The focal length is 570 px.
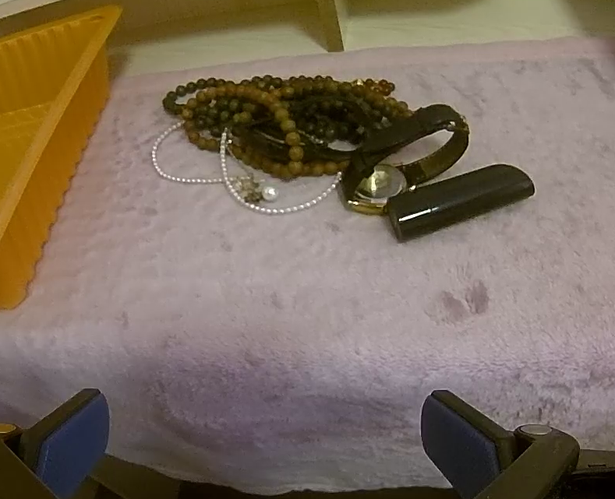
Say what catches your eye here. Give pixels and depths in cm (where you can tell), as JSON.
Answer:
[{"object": "wristwatch", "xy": [411, 161]}, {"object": "black cylindrical case", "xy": [461, 200], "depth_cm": 28.2}]

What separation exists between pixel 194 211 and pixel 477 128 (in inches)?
6.89

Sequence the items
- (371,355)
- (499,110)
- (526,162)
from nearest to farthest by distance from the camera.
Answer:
(371,355) → (526,162) → (499,110)

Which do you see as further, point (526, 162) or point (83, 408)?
point (526, 162)

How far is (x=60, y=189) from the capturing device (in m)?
0.356

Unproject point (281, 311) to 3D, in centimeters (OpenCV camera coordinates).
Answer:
(-1.2, 3.0, 27.6)

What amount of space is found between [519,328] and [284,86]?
221mm

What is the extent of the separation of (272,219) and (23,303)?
15.4cm

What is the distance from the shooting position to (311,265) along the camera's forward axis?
0.290 m

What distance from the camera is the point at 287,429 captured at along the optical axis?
277mm

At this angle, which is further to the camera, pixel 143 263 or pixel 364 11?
pixel 364 11

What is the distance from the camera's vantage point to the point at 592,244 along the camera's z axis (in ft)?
0.872

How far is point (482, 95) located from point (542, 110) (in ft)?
0.134

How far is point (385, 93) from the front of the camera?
0.366 metres

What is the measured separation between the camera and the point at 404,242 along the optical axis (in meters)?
0.289

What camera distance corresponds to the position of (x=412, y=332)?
25.5cm

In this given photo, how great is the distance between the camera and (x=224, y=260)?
30.3 cm

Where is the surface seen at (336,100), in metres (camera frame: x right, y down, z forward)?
(0.018, -0.088, 0.336)
